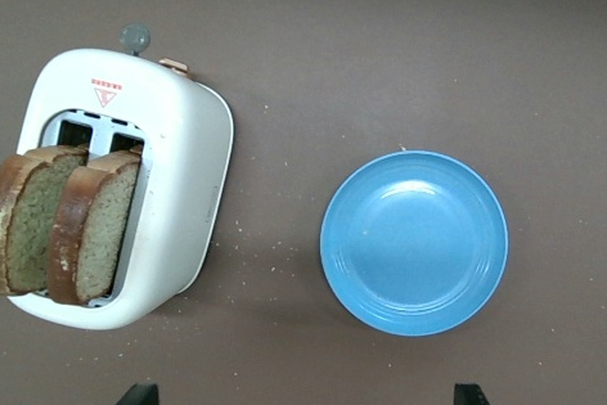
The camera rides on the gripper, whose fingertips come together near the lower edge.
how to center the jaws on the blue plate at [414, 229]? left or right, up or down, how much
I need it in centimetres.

9.0 to the right; 0.4 up

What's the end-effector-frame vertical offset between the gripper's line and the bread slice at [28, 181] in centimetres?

6.4 up

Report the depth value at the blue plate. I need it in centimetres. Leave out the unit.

53.9

